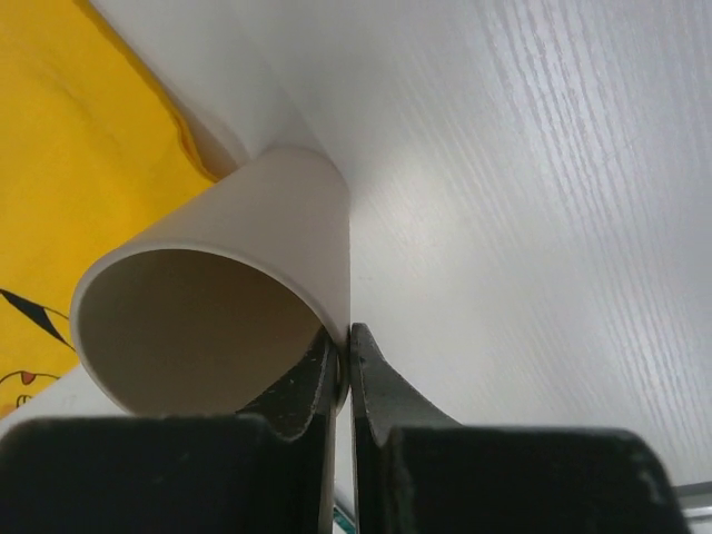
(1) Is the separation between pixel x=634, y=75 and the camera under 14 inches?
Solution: Yep
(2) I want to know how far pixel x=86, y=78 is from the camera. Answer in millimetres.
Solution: 222 millimetres
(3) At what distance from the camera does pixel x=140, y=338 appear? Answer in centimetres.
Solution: 15.3 centimetres
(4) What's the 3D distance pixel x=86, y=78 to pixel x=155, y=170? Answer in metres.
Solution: 0.055 metres
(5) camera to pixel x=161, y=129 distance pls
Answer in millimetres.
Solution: 231 millimetres
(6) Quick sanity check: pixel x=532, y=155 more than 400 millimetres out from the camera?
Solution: Nope
